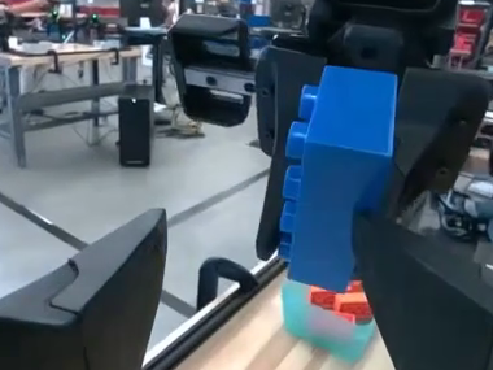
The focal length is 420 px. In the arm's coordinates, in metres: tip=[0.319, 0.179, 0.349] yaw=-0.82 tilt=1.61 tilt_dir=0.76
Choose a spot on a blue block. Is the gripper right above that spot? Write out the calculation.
Blue block: at (340, 181)
Where the gripper would land: (270, 231)
Error right in the picture ≈ 0.016 m
Error up in the picture ≈ -0.004 m
Picture right, in the arm's axes = (cos(yaw), sin(yaw)) = (cos(-0.82), sin(-0.82)) = (0.682, -0.731)
Picture up, in the arm's axes = (-sin(yaw), cos(yaw)) = (0.731, 0.682)
Move = error right × picture right + error up × picture up = 0.016 × (0.682, -0.731) + (-0.004) × (0.731, 0.682) = (0.008, -0.014) m
Goal = tip + move = (0.319, 0.179) + (0.008, -0.014) = (0.327, 0.165) m
Distance to move = √(0.008² + (-0.014)²) = 0.016 m
Lined up (within 0.02 m)? 0.016 < 0.02, so yes
